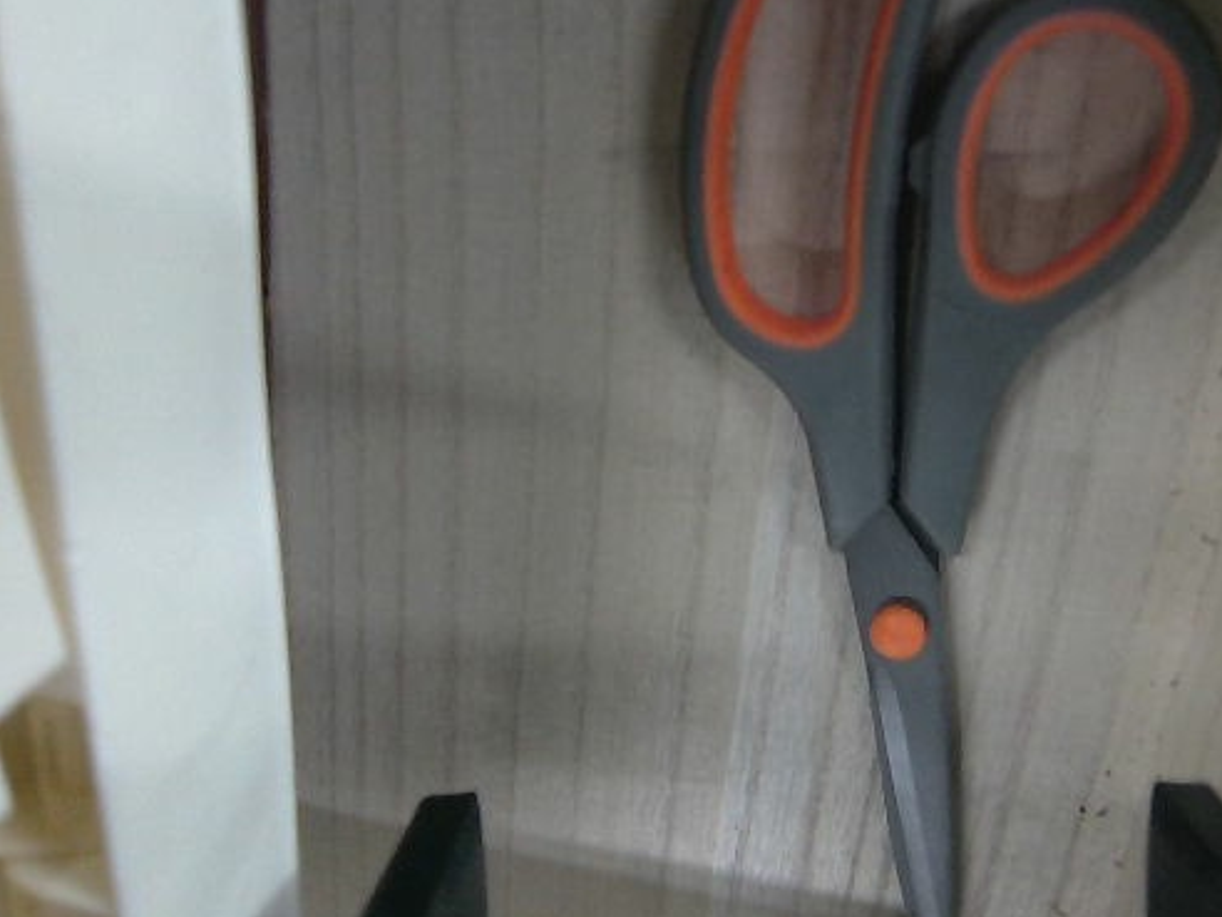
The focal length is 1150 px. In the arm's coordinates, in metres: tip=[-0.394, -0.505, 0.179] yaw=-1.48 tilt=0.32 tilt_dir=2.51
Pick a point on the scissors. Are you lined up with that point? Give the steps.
Scissors: pixel (885, 485)
Where the gripper would land: (851, 626)
Error right in the picture ≈ 0.006 m
Error up in the picture ≈ 0.029 m
Picture right, in the arm's axes = (cos(yaw), sin(yaw)) = (cos(-1.48), sin(-1.48)) = (0.091, -0.996)
Picture up, in the arm's axes = (-sin(yaw), cos(yaw)) = (0.996, 0.091)
Move = error right * picture right + error up * picture up = 0.006 * (0.091, -0.996) + 0.029 * (0.996, 0.091) = (0.029, -0.003) m
New position = tip + move = (-0.394, -0.505) + (0.029, -0.003) = (-0.365, -0.508) m
Distance to move = sqrt(0.029^2 + (-0.003)^2) = 0.029 m
Lined up (within 0.02 m)? 0.029 >= 0.02, so no
